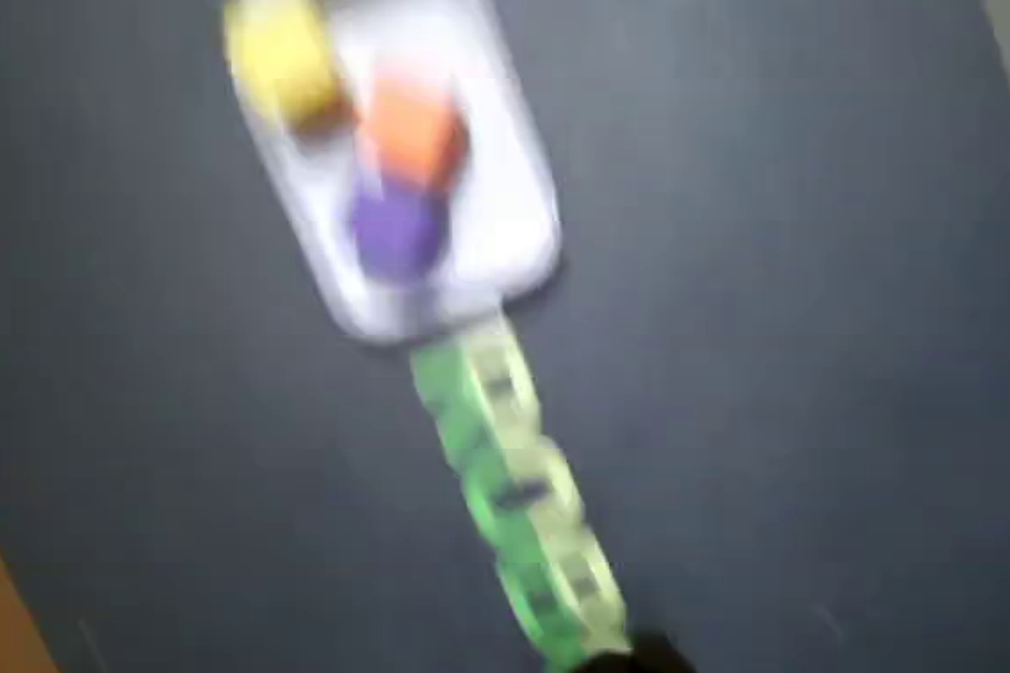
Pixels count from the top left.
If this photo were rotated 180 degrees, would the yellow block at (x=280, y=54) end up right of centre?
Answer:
Yes.
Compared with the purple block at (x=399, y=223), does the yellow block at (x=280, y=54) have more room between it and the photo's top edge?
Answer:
No.
